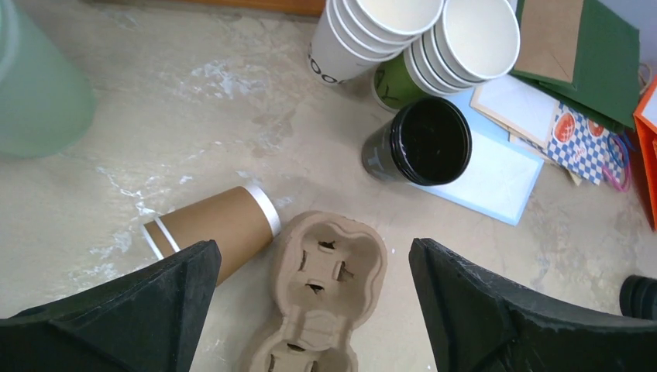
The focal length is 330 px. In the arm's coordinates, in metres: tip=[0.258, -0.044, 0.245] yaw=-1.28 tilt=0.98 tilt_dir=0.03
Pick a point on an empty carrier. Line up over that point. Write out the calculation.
Empty carrier: pixel (329, 291)
Spot straight below the gripper: (256, 233)
Gap right in the image ≈ 0.082 m
Gap up in the image ≈ -0.062 m
Image right, in the arm's axes = (cos(yaw), sin(yaw)) = (cos(-1.28), sin(-1.28)) = (0.287, -0.958)
Image up, in the arm's axes = (-sin(yaw), cos(yaw)) = (0.958, 0.287)
Move = gap right * image right + gap up * image up = 0.082 * (0.287, -0.958) + (-0.062) * (0.958, 0.287) = (-0.036, -0.096) m
Goal = tip + move = (0.258, -0.044) + (-0.036, -0.096) = (0.222, -0.140) m
Distance to move = sqrt((-0.036)^2 + (-0.096)^2) = 0.103 m
Already lined up (within 0.02 m)? 0.103 >= 0.02, so no
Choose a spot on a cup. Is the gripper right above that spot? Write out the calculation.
Cup: pixel (213, 229)
Spot straight below the gripper: (256, 233)
Gap right in the image ≈ -0.037 m
Gap up in the image ≈ 0.004 m
Image right, in the arm's axes = (cos(yaw), sin(yaw)) = (cos(-1.28), sin(-1.28)) = (0.287, -0.958)
Image up, in the arm's axes = (-sin(yaw), cos(yaw)) = (0.958, 0.287)
Move = gap right * image right + gap up * image up = -0.037 * (0.287, -0.958) + 0.004 * (0.958, 0.287) = (-0.007, 0.037) m
Goal = tip + move = (0.258, -0.044) + (-0.007, 0.037) = (0.251, -0.007) m
Distance to move = sqrt((-0.007)^2 + 0.037^2) = 0.038 m
Lined up (within 0.02 m)? 0.038 >= 0.02, so no
